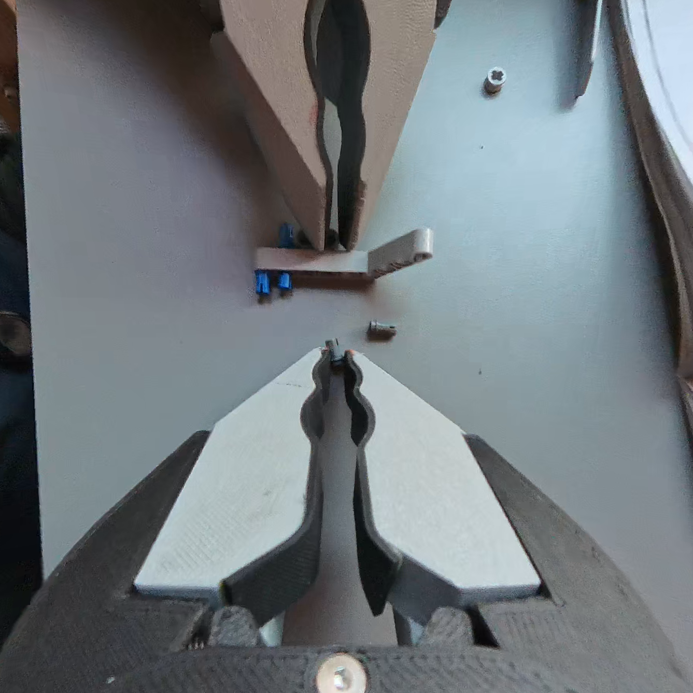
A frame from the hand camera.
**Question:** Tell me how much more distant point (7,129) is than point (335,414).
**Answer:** ~87.9cm

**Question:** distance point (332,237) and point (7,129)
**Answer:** ~126.3cm

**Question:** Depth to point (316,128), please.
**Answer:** ~12.7cm

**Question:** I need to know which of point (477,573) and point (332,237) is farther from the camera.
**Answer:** Point (332,237)

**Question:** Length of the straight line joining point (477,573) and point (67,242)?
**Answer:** ~18.0cm

